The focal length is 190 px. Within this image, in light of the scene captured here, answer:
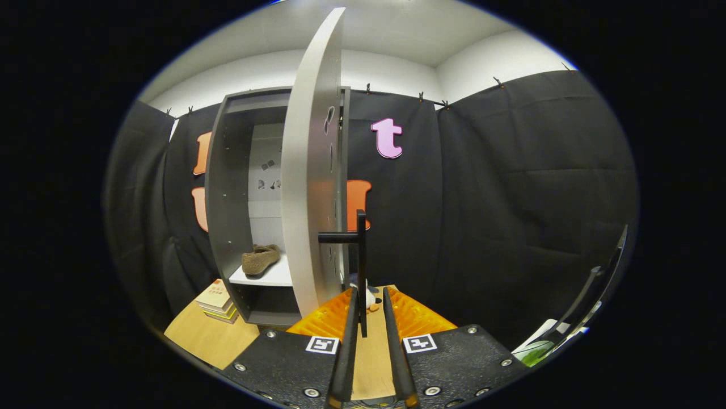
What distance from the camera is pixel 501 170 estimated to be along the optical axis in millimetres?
755

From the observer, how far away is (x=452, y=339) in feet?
0.196

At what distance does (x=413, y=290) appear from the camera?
41.83 inches

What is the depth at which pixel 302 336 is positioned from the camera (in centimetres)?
7.0

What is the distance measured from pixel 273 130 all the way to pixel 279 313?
2.374 ft

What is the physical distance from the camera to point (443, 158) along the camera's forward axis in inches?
41.40

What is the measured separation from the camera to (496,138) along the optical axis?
29.08 inches

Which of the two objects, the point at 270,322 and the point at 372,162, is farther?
the point at 372,162

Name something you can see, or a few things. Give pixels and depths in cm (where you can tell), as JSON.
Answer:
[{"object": "brown shoe", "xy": [259, 259], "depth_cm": 42.8}, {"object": "table", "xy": [204, 338]}, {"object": "white shelf", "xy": [275, 277], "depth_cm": 43.2}, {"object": "grey shoe cabinet", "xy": [227, 187], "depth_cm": 40.3}]

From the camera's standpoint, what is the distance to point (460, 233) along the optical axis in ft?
3.296

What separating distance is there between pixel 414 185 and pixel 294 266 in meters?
0.958

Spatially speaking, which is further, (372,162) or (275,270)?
(372,162)

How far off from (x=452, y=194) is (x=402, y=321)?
107.5 centimetres

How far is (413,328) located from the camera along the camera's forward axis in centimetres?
8.0

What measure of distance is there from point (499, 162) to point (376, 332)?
102.8 centimetres

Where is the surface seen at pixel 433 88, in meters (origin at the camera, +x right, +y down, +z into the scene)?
(0.546, -1.181, 1.158)

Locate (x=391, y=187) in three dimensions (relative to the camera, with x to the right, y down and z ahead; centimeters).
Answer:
(12.4, -14.8, 97.9)

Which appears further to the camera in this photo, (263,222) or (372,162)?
(372,162)
